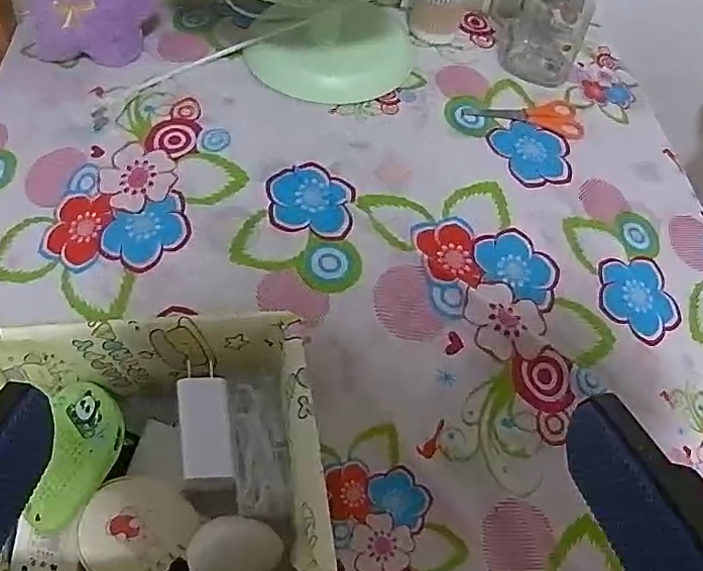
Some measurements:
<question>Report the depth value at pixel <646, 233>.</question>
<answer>0.527m</answer>
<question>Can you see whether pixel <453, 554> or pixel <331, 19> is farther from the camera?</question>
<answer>pixel <331, 19></answer>
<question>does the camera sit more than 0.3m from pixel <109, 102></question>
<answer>yes</answer>
